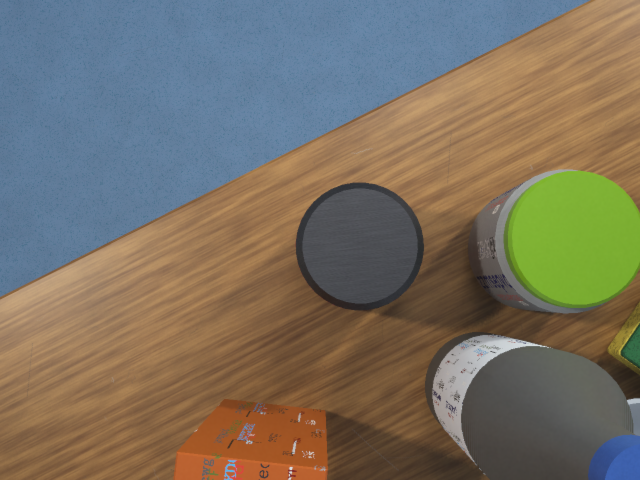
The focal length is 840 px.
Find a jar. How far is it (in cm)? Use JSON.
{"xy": [557, 243], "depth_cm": 47.1}
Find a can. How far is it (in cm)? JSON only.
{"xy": [359, 246], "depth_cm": 47.8}
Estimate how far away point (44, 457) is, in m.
0.579
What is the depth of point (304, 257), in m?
0.478
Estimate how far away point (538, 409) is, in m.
0.361
